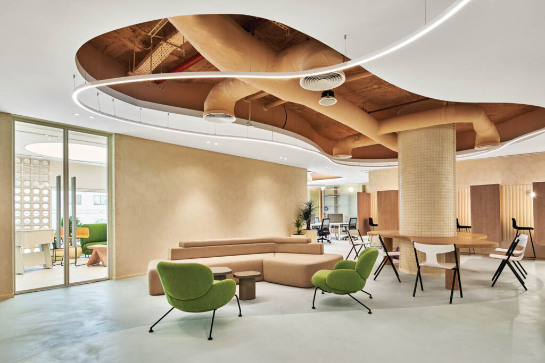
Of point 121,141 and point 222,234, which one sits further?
point 222,234

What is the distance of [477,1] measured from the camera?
259cm

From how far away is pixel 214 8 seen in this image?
275 cm

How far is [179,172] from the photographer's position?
8523 millimetres

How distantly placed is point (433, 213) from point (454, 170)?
3.63 feet

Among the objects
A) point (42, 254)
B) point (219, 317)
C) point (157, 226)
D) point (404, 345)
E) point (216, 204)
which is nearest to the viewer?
point (404, 345)

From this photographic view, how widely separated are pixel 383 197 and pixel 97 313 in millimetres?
10971

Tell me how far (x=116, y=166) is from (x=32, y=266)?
2454mm

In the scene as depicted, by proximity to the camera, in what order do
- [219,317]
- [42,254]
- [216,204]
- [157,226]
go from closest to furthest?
[219,317] → [42,254] → [157,226] → [216,204]

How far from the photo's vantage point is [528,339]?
3.65m

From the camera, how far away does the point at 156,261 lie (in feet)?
20.6

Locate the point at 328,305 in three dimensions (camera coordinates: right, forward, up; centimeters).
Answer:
(84, 495, -187)

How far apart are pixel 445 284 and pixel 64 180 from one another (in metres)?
7.68

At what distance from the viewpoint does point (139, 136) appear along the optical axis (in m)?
7.62

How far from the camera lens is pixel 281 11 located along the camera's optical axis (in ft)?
9.19

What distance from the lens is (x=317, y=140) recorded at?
10.1m

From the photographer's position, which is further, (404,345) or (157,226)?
(157,226)

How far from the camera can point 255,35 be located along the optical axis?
4781mm

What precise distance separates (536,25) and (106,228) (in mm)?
7765

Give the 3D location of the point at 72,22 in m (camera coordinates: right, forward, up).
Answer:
(-1.82, 2.99, 1.45)

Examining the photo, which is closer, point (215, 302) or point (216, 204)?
point (215, 302)

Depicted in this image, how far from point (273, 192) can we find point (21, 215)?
7.30 meters

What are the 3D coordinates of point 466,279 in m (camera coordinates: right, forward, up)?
(3.99, 6.77, -2.02)
